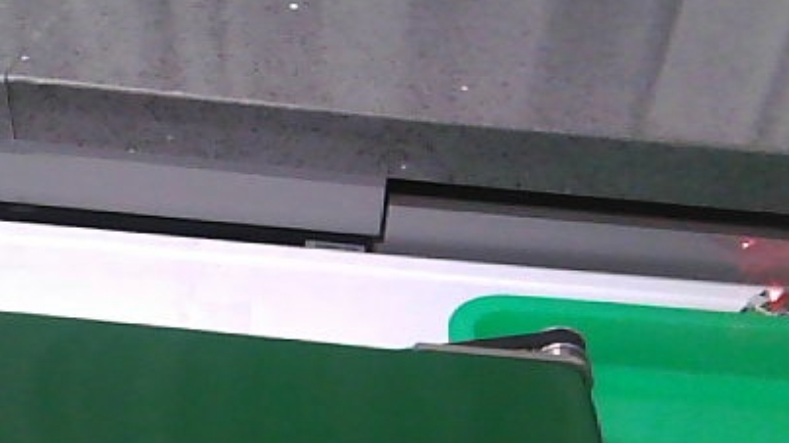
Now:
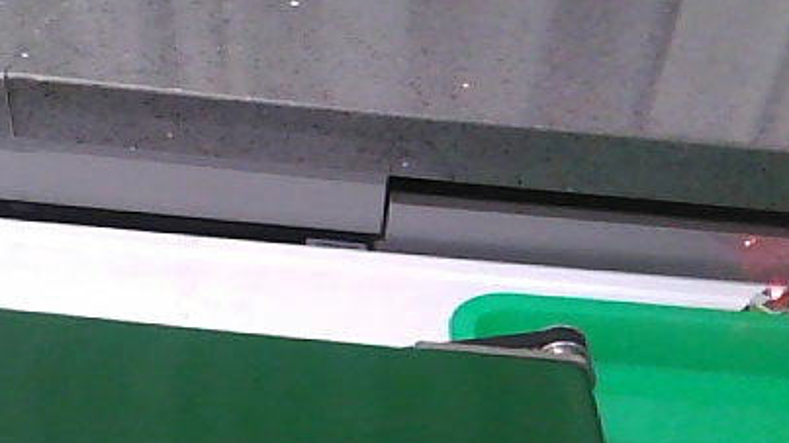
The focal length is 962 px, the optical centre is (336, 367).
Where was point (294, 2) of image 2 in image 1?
[293, 5]
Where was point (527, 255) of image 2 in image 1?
[526, 257]
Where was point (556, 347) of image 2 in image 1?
[555, 349]
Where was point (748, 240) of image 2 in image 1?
[746, 242]
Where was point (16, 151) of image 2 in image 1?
[16, 154]
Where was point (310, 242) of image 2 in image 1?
[309, 244]
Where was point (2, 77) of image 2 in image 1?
[2, 80]
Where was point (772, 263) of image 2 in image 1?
[770, 265]
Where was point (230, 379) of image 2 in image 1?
[229, 380]
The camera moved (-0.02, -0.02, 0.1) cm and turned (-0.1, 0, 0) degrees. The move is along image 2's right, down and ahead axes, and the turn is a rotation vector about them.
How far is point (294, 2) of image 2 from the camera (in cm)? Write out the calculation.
Same point in image 1: (293, 5)
Lens distortion: small
Without the rotation = (293, 5) rotated by (0.1, 0, 0) degrees = (293, 3)
Shift in x = 293 - 294 = -1 px, too small to triangulate
Depth by eye: about 68.3 cm
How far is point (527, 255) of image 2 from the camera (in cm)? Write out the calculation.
Same point in image 1: (526, 257)
Lens distortion: small
Without the rotation = (526, 257) rotated by (0.1, 0, 0) degrees = (526, 255)
Shift in x = 526 - 527 = -1 px, too small to triangulate
Depth by eye: about 61.8 cm
